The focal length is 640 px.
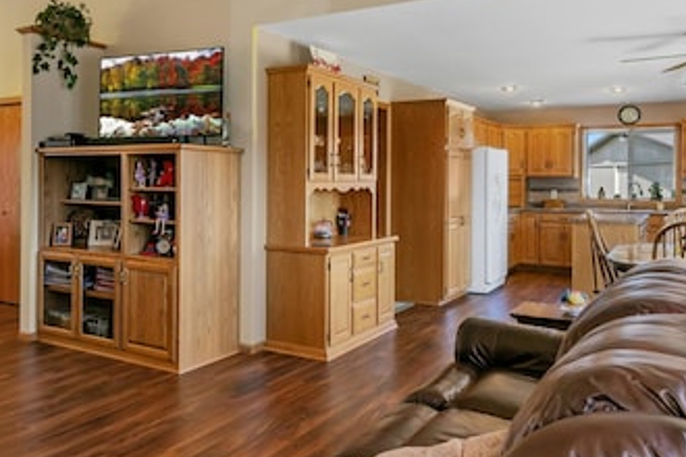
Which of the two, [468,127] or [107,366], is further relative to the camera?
[468,127]

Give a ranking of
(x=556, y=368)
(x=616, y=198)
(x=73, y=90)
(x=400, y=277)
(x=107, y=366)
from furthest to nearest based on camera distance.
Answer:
(x=616, y=198) → (x=400, y=277) → (x=73, y=90) → (x=107, y=366) → (x=556, y=368)

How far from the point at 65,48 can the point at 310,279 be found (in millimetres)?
2752

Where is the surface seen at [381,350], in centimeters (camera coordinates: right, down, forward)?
(28, 93, 499)

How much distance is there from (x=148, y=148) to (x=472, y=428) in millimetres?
3016

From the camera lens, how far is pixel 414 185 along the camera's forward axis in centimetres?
681

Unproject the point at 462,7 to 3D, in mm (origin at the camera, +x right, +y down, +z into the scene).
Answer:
(750, -1420, 4087)

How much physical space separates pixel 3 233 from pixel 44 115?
205cm

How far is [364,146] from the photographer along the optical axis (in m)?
5.45

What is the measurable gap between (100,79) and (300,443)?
11.8 feet

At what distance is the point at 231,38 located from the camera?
15.4ft

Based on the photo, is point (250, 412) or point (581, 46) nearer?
point (250, 412)

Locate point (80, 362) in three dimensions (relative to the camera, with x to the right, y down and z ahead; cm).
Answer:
(-188, 95, 442)

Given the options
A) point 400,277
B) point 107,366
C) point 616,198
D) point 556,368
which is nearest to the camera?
point 556,368

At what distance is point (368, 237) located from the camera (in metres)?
5.50

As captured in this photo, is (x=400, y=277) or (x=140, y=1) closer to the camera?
(x=140, y=1)

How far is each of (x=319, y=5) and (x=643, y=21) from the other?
2229 millimetres

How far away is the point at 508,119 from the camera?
33.0ft

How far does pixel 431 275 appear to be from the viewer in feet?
22.3

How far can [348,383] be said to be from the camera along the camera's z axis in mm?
4166

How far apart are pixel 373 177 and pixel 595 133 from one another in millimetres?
5388

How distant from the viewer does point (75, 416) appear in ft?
11.2

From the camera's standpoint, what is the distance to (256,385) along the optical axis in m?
4.04
